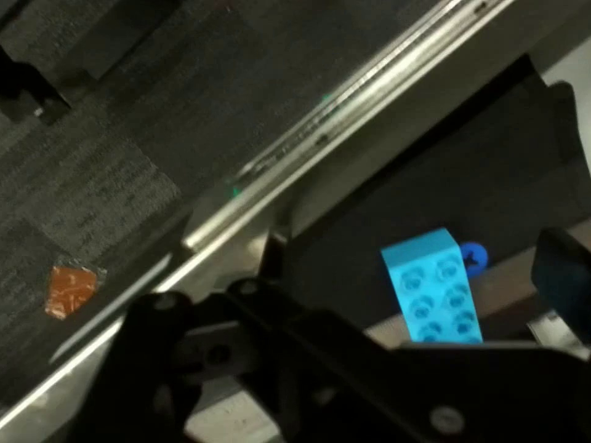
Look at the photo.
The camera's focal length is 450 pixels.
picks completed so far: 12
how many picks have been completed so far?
12 picks
Which one is deeper in the image, pixel (190, 126) or pixel (525, 255)?
pixel (190, 126)
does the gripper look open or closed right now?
hard to tell from this view
What's the camera depth reading for pixel (526, 177)?
roughly 20.3 centimeters
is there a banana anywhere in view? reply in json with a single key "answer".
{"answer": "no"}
How far away does the brick at (434, 295) sit from the point where this was shot?
roughly 19.0 centimeters
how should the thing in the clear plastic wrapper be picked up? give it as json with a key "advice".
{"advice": "pinch it gently and avoid tearing the wrapper"}
From where the camera sits, does pixel (477, 177) lie nearer than pixel (519, 43)? (Y/N)
N
